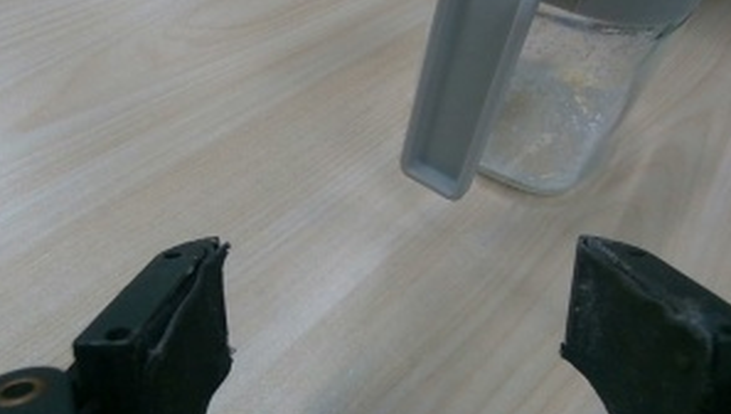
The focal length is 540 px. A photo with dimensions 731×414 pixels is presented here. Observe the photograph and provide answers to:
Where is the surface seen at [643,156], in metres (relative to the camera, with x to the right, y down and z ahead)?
(0.111, -0.020, 0.215)

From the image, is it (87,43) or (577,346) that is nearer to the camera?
(577,346)

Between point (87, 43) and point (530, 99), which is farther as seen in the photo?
point (87, 43)

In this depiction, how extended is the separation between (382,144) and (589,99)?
7.5cm

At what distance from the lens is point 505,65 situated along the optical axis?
13.0 centimetres

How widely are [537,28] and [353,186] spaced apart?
0.077m

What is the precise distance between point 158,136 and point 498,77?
0.413ft

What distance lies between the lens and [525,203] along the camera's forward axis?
19.1cm

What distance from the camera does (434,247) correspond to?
0.571 feet

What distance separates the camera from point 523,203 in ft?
0.627

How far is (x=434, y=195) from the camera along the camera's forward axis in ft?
0.622

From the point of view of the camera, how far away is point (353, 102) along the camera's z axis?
0.220m

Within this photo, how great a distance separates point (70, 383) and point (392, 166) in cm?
14.6

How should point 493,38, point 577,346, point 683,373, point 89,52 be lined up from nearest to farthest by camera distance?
point 683,373, point 577,346, point 493,38, point 89,52

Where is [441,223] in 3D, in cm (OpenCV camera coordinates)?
(2.6, 0.6, 18.1)

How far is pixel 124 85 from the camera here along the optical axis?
21.4 centimetres

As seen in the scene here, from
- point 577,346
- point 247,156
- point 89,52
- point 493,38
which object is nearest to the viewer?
point 577,346

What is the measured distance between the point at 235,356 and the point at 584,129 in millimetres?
126

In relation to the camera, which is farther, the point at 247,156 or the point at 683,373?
the point at 247,156

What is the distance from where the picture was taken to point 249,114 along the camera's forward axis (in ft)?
0.685

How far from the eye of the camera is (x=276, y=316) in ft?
0.498

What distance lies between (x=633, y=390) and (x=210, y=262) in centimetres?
7.0

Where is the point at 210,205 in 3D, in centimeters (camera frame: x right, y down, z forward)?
(-5.2, 0.0, 17.7)
